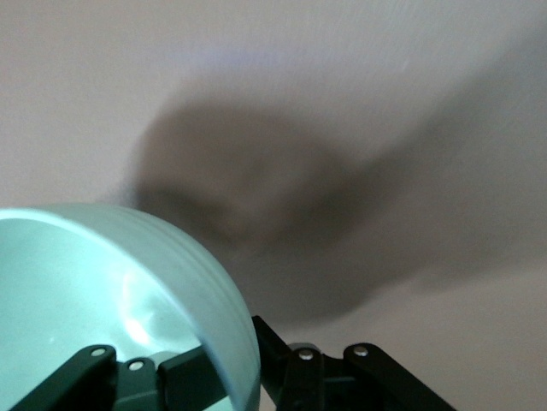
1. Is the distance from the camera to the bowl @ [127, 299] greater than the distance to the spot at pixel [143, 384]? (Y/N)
Y
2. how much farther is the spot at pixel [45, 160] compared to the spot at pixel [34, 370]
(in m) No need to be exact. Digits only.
0.04
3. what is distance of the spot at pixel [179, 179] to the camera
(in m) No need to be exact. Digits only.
0.16
